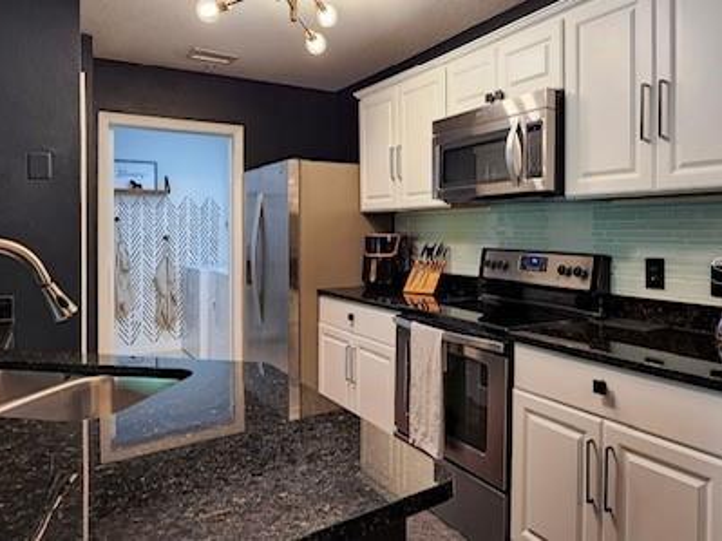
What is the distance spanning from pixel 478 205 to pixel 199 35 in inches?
68.9

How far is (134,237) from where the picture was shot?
18.3 ft

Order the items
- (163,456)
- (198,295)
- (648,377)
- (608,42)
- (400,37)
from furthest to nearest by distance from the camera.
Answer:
(198,295) → (400,37) → (608,42) → (648,377) → (163,456)

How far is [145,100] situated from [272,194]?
102cm

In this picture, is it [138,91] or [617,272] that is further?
[138,91]

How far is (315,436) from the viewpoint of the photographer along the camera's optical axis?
93 cm

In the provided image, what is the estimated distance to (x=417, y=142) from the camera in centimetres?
311

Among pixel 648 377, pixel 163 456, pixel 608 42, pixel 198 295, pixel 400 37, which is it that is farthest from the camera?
pixel 198 295

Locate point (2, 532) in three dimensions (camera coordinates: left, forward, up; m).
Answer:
(0.37, 0.58, -0.27)

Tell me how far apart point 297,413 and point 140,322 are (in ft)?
16.7

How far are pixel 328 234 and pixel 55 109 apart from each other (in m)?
1.65

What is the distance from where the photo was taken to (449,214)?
3389mm

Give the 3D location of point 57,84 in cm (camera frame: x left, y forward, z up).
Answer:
(125, 232, 77)

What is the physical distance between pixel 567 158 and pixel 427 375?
1000mm

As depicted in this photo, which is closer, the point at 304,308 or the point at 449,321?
the point at 449,321

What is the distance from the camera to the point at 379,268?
3.50 m

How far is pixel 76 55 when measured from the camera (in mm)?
2366

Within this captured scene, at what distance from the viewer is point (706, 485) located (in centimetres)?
157

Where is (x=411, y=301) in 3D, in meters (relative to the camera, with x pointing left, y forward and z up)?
(-0.24, 2.91, -0.15)

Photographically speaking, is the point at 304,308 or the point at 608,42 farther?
the point at 304,308

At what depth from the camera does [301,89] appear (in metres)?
4.24

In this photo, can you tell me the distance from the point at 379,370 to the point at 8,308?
65.8 inches

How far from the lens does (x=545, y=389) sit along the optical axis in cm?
197
